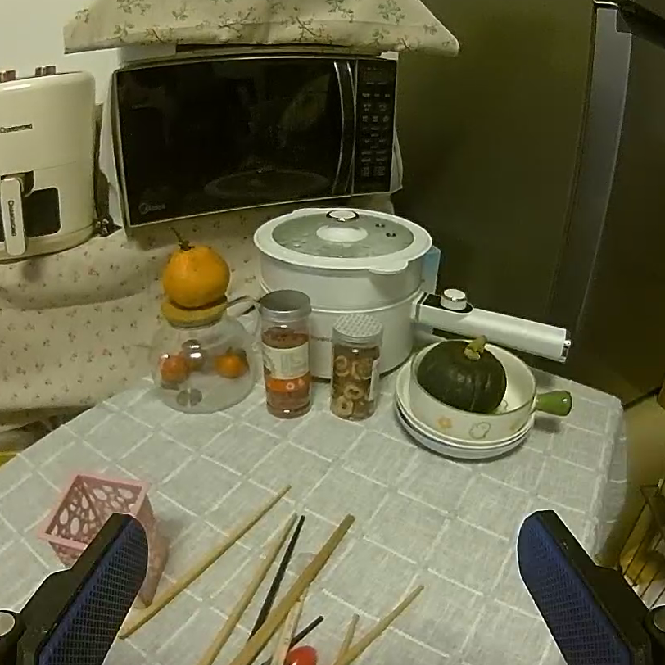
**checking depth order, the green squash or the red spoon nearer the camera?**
The red spoon

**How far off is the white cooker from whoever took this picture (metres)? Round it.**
0.56 m

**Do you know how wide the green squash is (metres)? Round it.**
0.10 m

